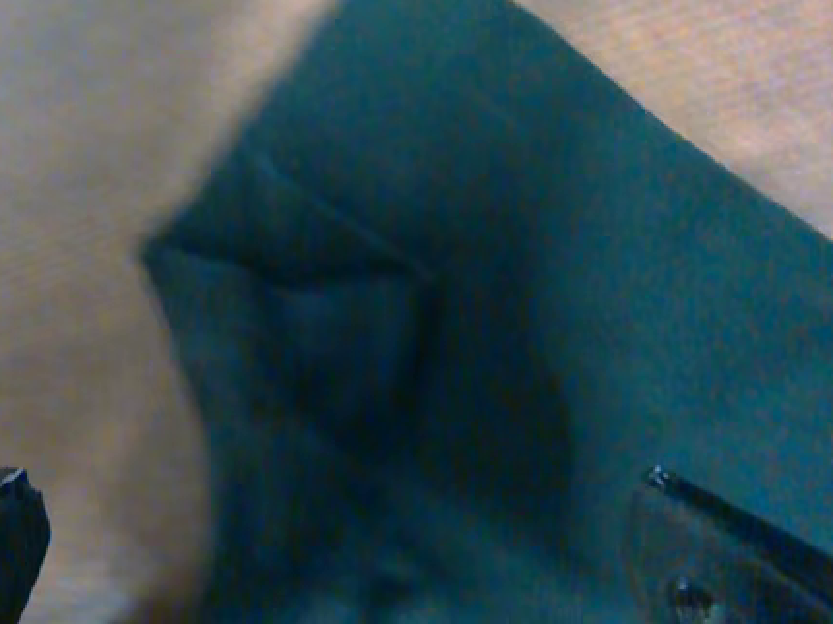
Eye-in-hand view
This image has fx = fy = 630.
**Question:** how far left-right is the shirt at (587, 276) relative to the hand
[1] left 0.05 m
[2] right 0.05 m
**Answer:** [2] right 0.05 m

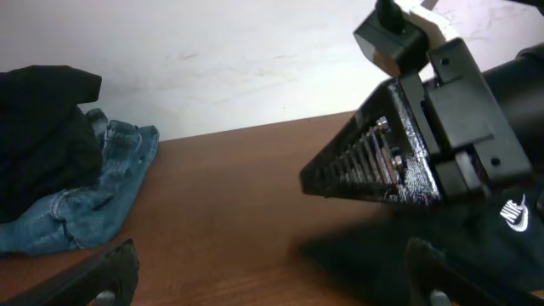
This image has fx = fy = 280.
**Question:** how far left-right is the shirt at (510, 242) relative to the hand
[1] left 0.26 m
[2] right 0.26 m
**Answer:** [2] right 0.26 m

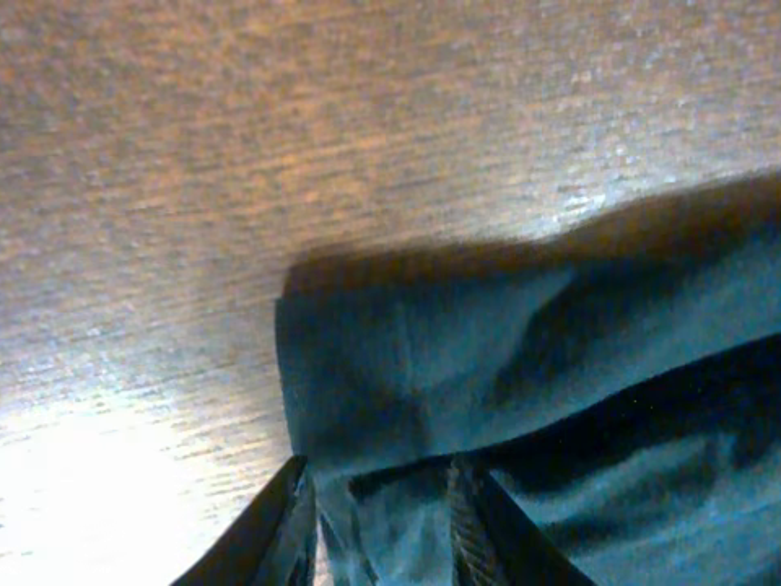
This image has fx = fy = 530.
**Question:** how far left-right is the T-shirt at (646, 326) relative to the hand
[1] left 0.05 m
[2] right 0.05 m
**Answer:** [2] right 0.05 m

